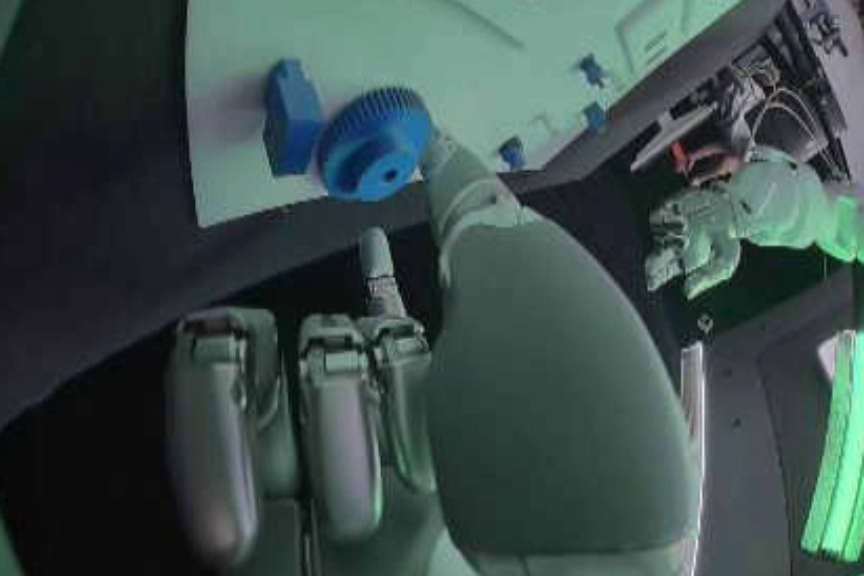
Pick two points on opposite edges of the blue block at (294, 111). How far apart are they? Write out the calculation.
Real size ≈ 3.1 cm
Opposite edges: (294, 59), (294, 175)
Size in the image = 175 - 59 = 116 px
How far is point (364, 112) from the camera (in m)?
0.11
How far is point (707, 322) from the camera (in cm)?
214.3
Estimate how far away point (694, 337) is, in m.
2.22
